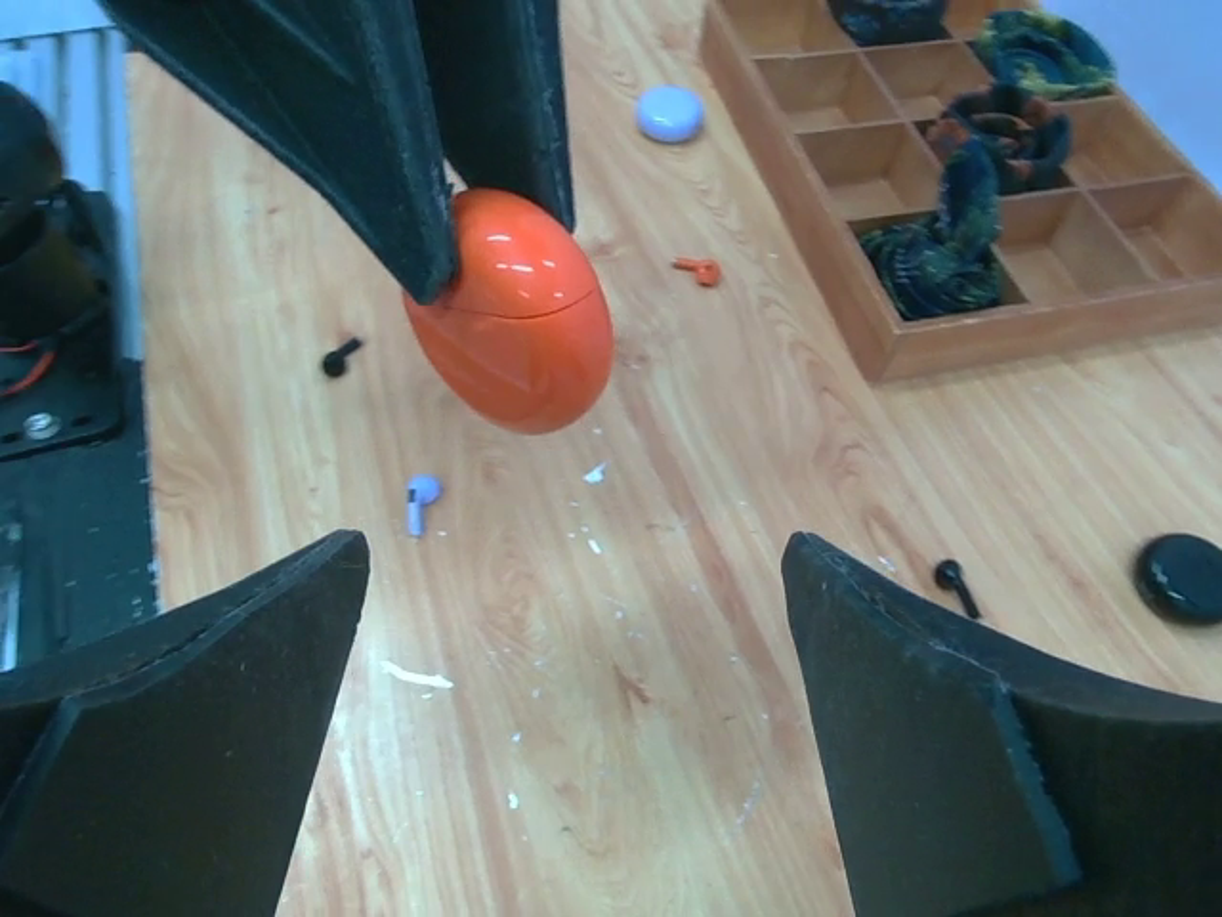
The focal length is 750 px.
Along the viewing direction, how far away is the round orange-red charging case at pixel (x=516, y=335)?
5.1 in
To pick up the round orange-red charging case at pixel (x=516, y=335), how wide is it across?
1.2 in
